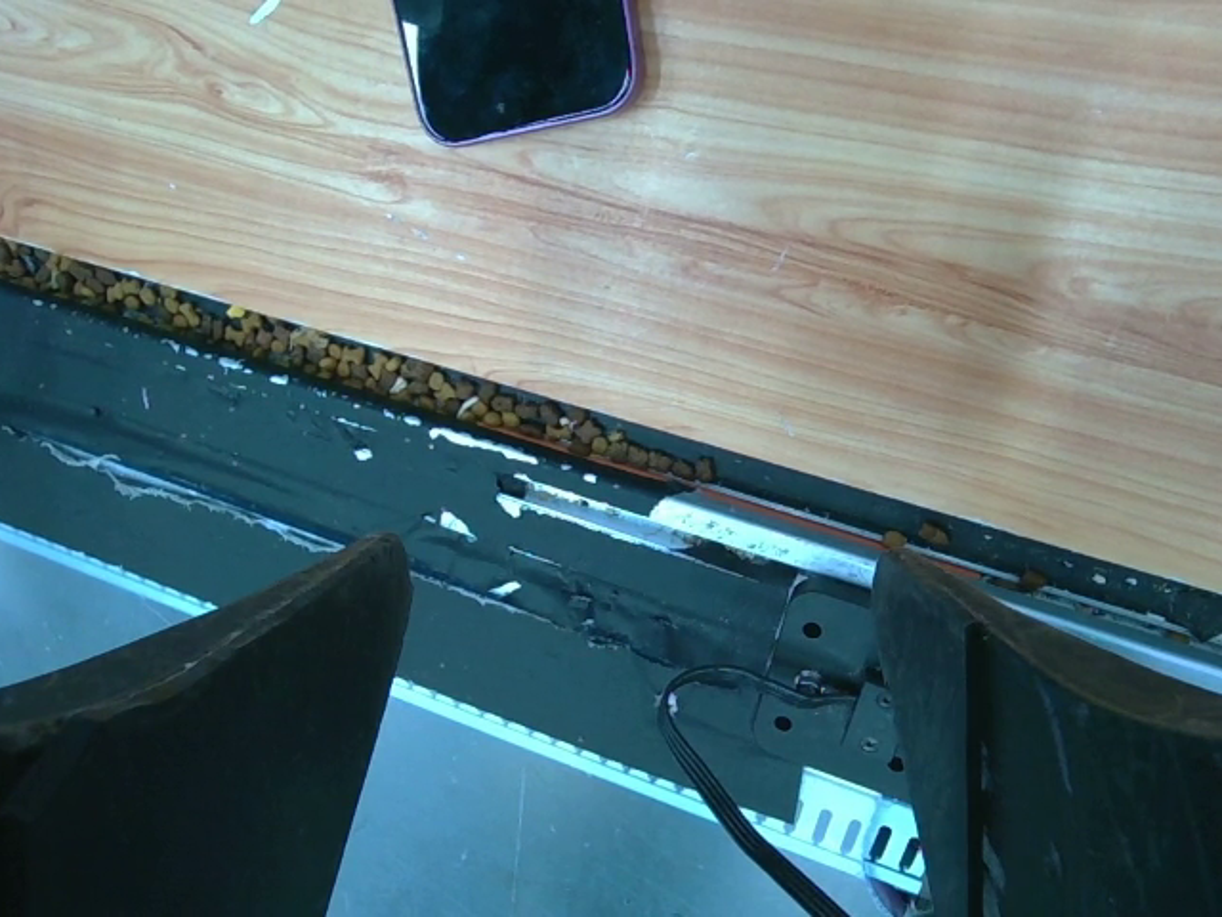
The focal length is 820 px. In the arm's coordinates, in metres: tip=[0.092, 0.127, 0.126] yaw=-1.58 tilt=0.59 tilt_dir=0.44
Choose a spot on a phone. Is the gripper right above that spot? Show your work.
Phone: at (524, 65)
Going straight down, the gripper lands at: (759, 387)
Error right in the image ≈ -0.068 m
Error up in the image ≈ 0.092 m
Image right, in the arm's axes = (cos(yaw), sin(yaw)) = (cos(-1.58), sin(-1.58)) = (-0.009, -1.000)
Image up, in the arm's axes = (-sin(yaw), cos(yaw)) = (1.000, -0.009)
Move = error right × image right + error up × image up = -0.068 × (-0.009, -1.000) + 0.092 × (1.000, -0.009) = (0.093, 0.067) m
New position = tip + move = (0.092, 0.127) + (0.093, 0.067) = (0.185, 0.194) m
Length of the move = √(0.093² + 0.067²) = 0.115 m
Lined up (within 0.02 m)? 0.115 ≥ 0.02, so no
